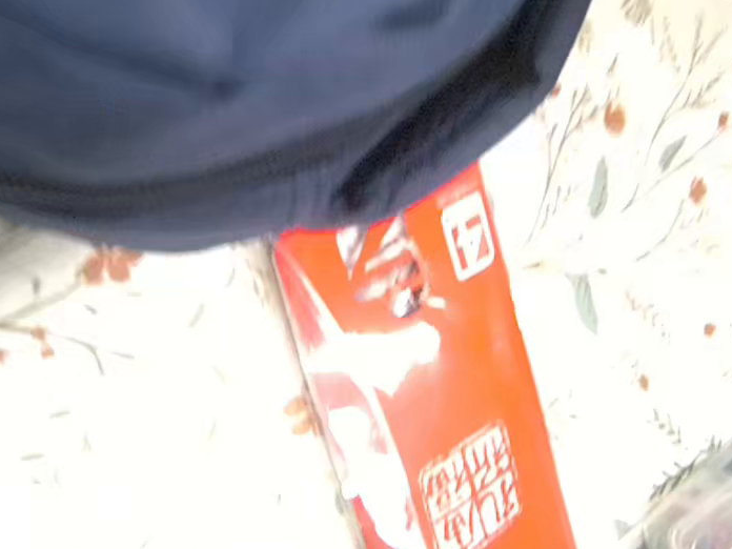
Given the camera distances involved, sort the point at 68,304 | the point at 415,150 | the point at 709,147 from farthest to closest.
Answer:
1. the point at 709,147
2. the point at 68,304
3. the point at 415,150

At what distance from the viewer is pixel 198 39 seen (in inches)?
3.44

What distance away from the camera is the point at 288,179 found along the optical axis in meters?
0.131

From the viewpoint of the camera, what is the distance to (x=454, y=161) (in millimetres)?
158

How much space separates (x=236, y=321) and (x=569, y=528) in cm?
14.8

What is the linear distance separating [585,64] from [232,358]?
16.0 centimetres

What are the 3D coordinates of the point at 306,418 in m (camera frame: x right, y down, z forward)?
(-0.018, 0.039, 0.218)

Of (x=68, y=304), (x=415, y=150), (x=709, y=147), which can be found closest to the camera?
(x=415, y=150)

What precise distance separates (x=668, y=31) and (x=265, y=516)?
22.5 centimetres

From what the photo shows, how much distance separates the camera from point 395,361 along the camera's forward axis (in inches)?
8.71

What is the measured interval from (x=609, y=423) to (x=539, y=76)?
163mm

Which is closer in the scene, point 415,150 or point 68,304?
point 415,150

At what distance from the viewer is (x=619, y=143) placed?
0.268 meters

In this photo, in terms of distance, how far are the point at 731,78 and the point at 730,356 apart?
0.372 feet

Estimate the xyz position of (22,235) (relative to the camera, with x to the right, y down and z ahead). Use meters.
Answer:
(-0.083, -0.010, 0.172)

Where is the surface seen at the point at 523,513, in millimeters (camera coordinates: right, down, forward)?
(55, 76, 253)

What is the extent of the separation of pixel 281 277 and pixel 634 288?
153 mm

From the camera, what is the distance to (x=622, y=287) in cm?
27.8

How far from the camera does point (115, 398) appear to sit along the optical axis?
0.189m

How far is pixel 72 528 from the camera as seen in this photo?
0.616 feet

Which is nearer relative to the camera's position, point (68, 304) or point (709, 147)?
point (68, 304)

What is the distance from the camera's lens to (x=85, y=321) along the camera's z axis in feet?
0.598
